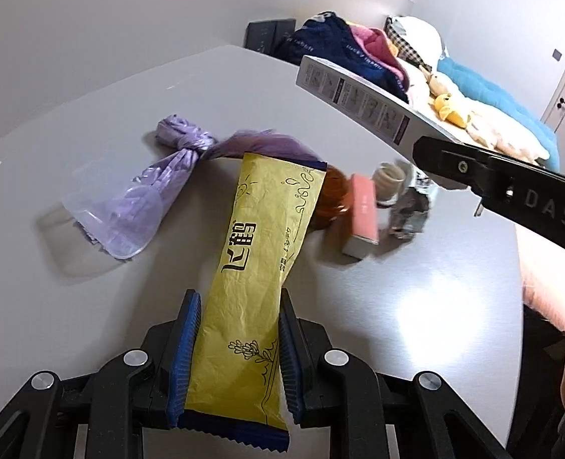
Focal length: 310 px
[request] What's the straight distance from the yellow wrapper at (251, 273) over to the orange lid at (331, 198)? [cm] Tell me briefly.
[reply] Around 10.1 cm.
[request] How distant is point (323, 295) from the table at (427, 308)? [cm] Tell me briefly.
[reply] Approximately 7.9 cm.
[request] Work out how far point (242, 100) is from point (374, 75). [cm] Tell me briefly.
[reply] My estimate is 34.7 cm.
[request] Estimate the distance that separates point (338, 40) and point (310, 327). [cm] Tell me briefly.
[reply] approx 61.0 cm
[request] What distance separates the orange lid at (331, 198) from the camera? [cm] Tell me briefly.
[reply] Around 19.8 cm.
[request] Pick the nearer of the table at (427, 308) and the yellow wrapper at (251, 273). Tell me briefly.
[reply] The yellow wrapper is nearer the lens.
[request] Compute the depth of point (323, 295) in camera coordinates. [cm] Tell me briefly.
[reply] 18.3 cm.
